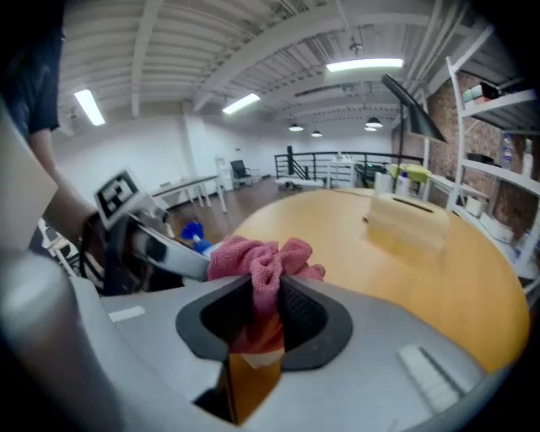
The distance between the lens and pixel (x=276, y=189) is 348 cm.
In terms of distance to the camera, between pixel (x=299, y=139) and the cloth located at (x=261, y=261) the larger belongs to pixel (x=299, y=139).
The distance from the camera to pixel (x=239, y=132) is 383 cm.
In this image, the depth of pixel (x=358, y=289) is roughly 17 cm.
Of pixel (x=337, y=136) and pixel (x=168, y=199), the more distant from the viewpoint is pixel (x=337, y=136).
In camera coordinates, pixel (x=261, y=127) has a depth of 436 cm.
